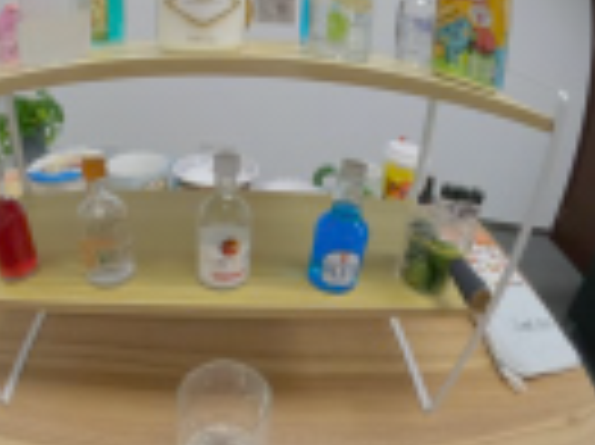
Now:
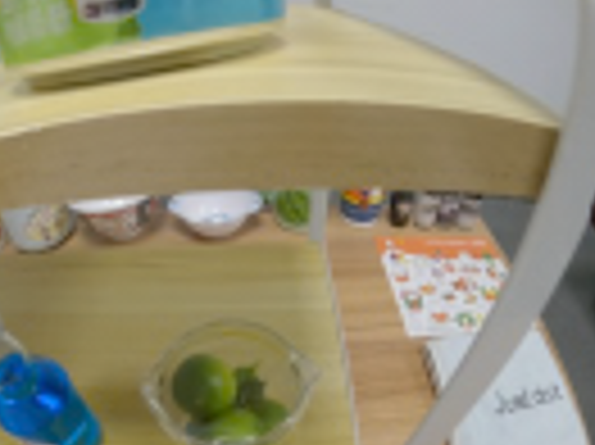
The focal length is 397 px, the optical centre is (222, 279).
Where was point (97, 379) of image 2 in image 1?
hidden
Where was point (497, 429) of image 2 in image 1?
[517, 336]
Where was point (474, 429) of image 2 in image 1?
[503, 334]
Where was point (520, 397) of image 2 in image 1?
[527, 323]
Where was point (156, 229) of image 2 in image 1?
hidden
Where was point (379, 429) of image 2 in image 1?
[442, 336]
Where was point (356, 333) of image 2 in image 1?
hidden
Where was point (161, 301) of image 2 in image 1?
hidden
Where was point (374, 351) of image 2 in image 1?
hidden
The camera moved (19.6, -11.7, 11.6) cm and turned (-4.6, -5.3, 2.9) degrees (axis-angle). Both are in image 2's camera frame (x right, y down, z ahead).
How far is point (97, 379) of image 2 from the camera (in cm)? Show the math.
Same point in image 1: hidden, so can't triangulate
Estimated depth ≈ 21.6 cm
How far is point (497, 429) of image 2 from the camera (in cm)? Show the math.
Same point in image 1: (517, 336)
Lens distortion: too large to triangulate
Estimated depth ≈ 29.1 cm
